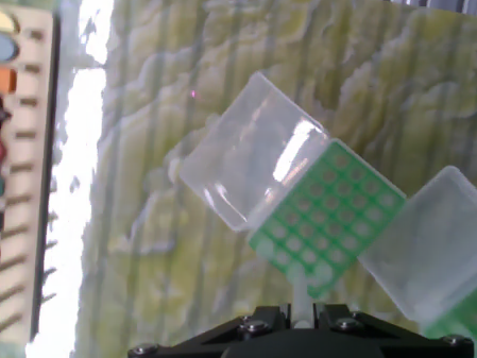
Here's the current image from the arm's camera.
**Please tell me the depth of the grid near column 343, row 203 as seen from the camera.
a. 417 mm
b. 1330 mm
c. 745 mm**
a. 417 mm

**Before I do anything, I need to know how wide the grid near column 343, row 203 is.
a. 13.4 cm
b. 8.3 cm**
b. 8.3 cm

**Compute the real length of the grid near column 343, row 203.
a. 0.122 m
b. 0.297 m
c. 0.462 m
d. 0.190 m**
a. 0.122 m

